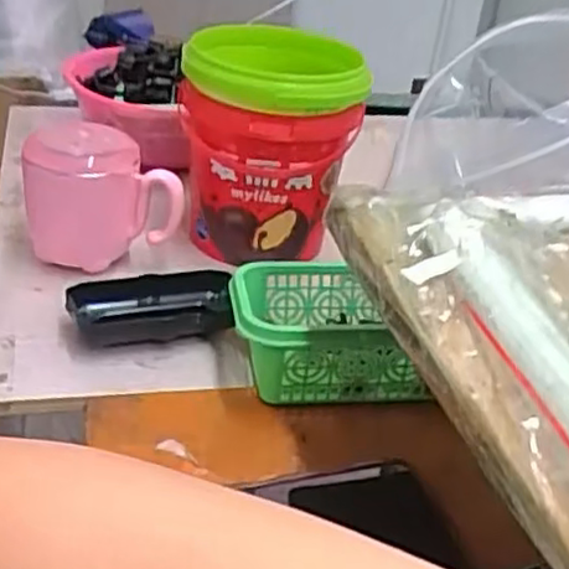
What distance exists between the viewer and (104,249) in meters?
0.57

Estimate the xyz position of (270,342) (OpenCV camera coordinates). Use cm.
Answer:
(-0.8, 3.2, 44.1)

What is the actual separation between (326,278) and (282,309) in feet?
0.12

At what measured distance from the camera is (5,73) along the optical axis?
1.65 metres

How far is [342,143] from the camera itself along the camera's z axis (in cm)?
57.0

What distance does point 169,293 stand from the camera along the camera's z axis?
1.767 ft

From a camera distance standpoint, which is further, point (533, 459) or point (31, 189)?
point (31, 189)

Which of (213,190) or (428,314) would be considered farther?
(213,190)

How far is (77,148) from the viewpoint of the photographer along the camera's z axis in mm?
533

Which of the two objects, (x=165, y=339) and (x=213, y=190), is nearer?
(x=165, y=339)

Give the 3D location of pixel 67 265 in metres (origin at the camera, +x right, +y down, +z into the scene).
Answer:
(-0.157, -0.013, 0.578)

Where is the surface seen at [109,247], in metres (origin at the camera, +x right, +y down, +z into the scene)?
(-0.125, -0.027, 0.571)

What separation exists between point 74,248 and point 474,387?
0.36m

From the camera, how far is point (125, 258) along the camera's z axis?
606 millimetres

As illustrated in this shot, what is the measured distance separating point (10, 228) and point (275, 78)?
246 millimetres

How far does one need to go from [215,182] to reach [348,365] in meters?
0.19

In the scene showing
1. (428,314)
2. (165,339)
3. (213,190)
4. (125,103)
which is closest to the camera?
(428,314)

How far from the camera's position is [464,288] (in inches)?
12.82

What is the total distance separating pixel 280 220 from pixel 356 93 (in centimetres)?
10.6

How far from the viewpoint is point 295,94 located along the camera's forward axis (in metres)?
0.52

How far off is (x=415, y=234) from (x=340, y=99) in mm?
211

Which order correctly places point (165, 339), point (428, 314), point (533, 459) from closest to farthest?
point (533, 459), point (428, 314), point (165, 339)

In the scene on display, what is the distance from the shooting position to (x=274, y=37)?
1.984 feet
